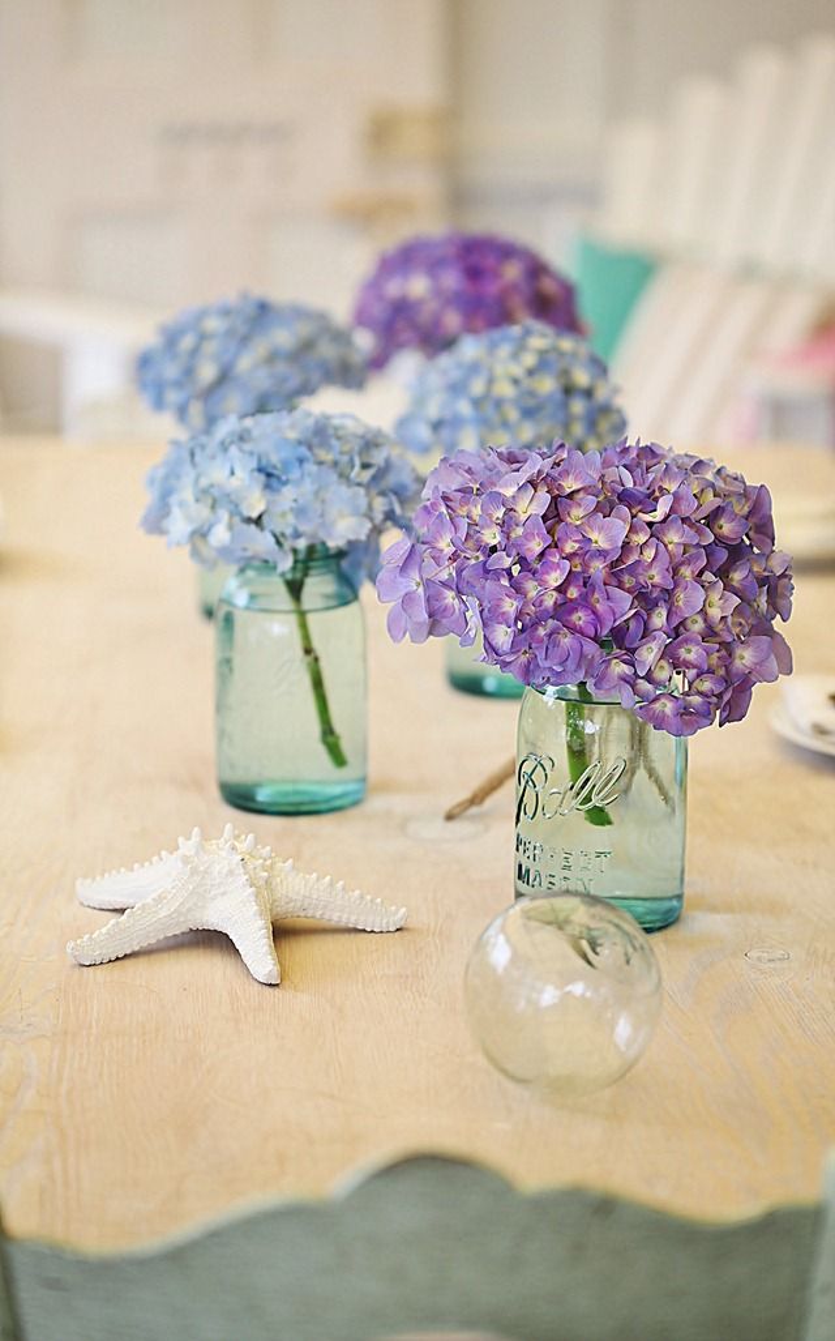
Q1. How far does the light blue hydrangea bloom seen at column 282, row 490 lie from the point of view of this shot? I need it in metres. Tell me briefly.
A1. Estimated at 1.35 metres.

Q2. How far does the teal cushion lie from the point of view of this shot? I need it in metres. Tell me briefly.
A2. Estimated at 3.68 metres.

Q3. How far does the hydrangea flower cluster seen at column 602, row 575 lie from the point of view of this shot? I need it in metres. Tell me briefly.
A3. Estimated at 1.17 metres.

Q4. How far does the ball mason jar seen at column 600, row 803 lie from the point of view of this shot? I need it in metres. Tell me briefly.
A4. Estimated at 1.24 metres.

